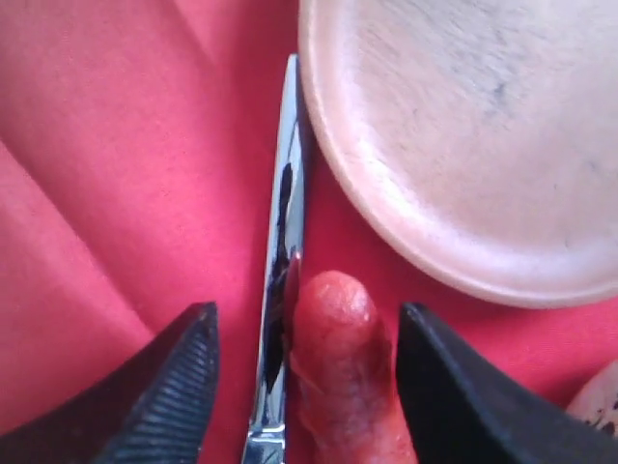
Measure the straight-line distance from the spot at pixel [242, 185] to the spot at pixel [149, 402].
A. 4.5 inches B. 7.0 inches C. 2.9 inches
C
What's the straight distance from the spot at pixel [349, 382] over to the spot at pixel [241, 410]?
A. 1.6 inches B. 0.8 inches
A
does the camera sit more than 6.8 inches from the spot at pixel [149, 402]
A. Yes B. No
B
Distance, the spot at pixel [200, 14] to the spot at pixel [493, 348]?
A. 5.3 inches B. 8.4 inches C. 13.5 inches
A
Tell me how far into the scene the spot at pixel [493, 348] sits, measured from the camera.
A. 6.0 inches B. 3.8 inches
A
depth from camera for the spot at pixel [349, 382]
A. 7.7 inches B. 21.8 inches C. 4.6 inches D. 13.0 inches
C
What's the camera depth reading for the spot at pixel [66, 361]?
A. 3.3 inches B. 5.1 inches
B
What is the distance between the camera and the spot at pixel [241, 410]?
A. 5.5 inches B. 3.5 inches
A
